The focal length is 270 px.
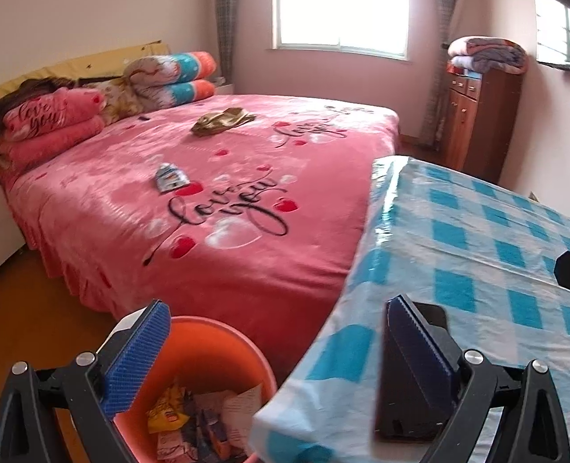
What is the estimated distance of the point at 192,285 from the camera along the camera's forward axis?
1.414ft

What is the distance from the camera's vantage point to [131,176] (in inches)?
29.96

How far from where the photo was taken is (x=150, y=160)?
872mm

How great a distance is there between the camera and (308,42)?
7.942 feet

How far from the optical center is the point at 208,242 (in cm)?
46.7

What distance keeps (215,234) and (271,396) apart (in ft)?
1.029

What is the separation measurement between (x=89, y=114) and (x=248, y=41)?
2.119m

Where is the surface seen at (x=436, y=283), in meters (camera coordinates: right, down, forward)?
(0.168, 0.059, 0.266)

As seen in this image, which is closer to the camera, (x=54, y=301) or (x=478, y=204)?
(x=478, y=204)

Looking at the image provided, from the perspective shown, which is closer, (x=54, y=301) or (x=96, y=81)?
(x=54, y=301)

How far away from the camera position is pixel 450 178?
1.610ft

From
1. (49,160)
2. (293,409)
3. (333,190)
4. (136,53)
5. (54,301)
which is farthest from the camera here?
(136,53)

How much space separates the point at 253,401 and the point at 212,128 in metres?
1.012

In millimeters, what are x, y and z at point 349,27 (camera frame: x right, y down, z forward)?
(680, -2080, 2167)

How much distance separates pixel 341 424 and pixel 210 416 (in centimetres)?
24.7

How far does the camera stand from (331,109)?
1.458 meters

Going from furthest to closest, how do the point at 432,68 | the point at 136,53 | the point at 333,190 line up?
the point at 432,68 > the point at 136,53 > the point at 333,190

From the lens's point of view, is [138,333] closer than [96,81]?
Yes

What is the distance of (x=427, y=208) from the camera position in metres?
0.391

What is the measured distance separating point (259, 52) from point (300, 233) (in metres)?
2.861

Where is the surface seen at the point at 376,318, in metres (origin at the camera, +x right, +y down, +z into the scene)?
(0.084, 0.080, 0.232)

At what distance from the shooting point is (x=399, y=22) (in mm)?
1914

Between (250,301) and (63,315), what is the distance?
3.255ft
